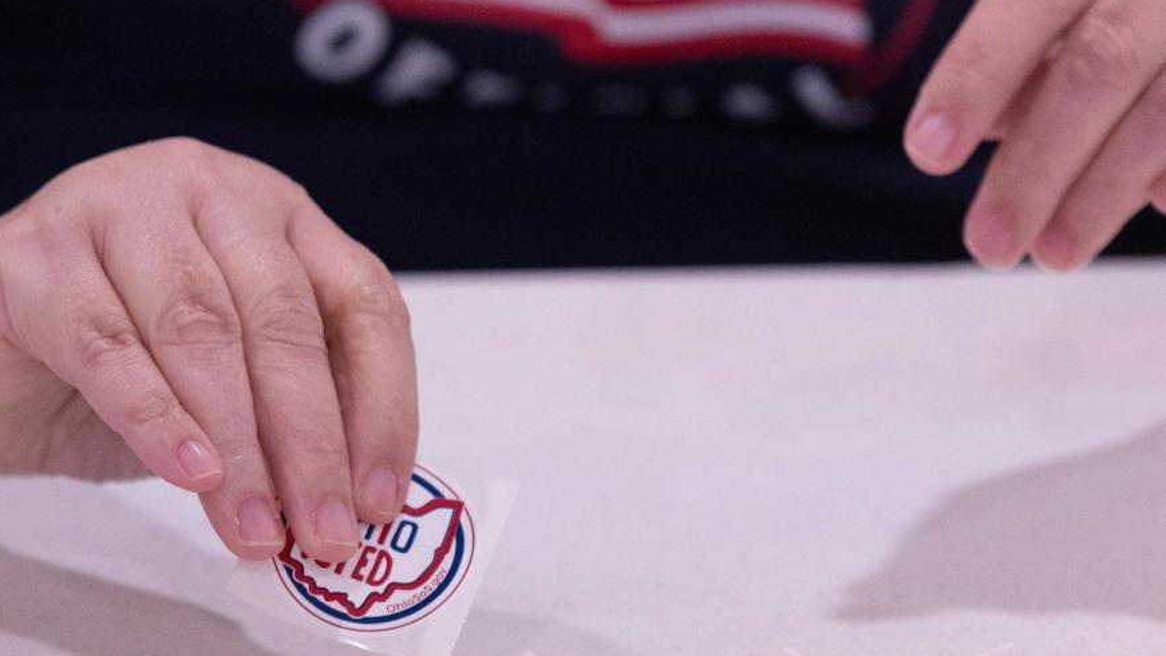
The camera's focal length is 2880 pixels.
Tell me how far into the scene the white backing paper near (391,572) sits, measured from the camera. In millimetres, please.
Around 656 millimetres.
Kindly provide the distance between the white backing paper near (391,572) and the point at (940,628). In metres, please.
approx 0.15 metres
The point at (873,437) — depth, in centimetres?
Approximately 80 centimetres.
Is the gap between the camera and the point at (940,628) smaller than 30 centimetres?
No.
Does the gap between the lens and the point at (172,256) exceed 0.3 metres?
Yes.
